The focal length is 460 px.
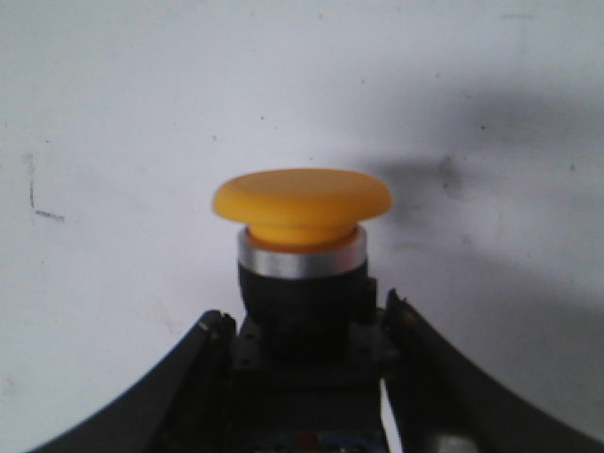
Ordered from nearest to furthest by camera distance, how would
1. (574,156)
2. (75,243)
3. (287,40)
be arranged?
(574,156)
(287,40)
(75,243)

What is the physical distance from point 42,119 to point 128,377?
0.12 meters

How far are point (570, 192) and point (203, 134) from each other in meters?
0.13

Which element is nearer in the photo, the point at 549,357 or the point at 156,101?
the point at 549,357

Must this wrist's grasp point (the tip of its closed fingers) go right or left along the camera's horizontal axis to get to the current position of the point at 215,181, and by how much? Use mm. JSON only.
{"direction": "left", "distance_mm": 37}

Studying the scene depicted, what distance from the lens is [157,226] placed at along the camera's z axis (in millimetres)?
201

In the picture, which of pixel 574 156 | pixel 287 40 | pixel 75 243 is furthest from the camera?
pixel 75 243

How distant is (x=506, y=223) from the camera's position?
15.9 centimetres

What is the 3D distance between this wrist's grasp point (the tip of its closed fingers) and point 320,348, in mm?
21

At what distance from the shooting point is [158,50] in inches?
7.43

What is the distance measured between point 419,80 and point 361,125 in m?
0.02

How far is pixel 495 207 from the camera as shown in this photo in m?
0.16

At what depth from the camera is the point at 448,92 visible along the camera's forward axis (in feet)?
0.52

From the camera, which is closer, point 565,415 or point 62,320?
point 565,415

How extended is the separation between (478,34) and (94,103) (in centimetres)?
15.4

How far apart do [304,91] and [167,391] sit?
0.12 m

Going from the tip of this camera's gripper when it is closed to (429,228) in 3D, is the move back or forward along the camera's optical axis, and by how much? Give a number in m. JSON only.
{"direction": "forward", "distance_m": 0.051}

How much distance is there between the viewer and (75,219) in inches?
8.41

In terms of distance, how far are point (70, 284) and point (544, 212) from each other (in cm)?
20.2

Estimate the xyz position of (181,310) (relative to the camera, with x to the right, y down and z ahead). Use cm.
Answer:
(-5.1, 4.2, 20.3)

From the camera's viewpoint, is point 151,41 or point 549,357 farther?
point 151,41

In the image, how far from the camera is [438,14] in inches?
6.16

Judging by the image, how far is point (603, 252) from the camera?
152 millimetres

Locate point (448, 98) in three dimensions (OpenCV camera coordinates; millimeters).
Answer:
(51, -40, 159)

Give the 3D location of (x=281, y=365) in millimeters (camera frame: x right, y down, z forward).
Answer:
(-4, 31, 96)

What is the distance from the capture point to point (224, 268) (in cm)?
19.4

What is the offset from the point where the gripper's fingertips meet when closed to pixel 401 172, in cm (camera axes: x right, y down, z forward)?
(3.4, -4.8, 5.1)
